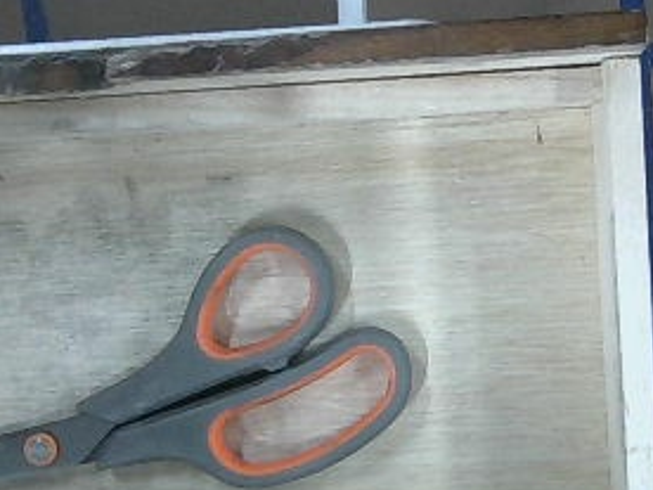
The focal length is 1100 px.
Camera-to-point at (431, 427) range? Use centimeters. Just the number. Answer: 34.1
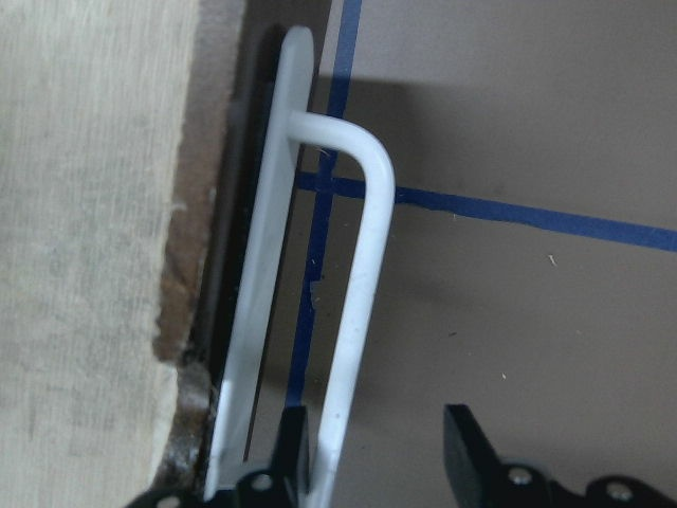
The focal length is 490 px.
Camera-to-point at (68, 389) range? Use centimeters. Just the number. Answer: 17.7
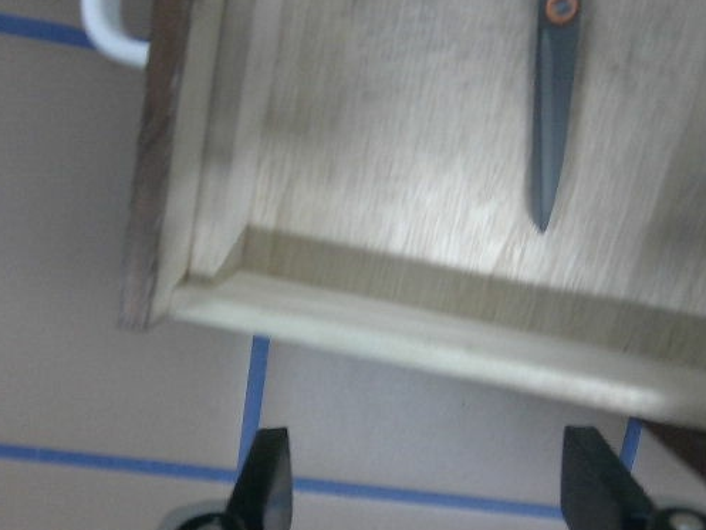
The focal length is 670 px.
Camera-to-point at (512, 127) range? Use centimeters. Just the number. Answer: 31.2
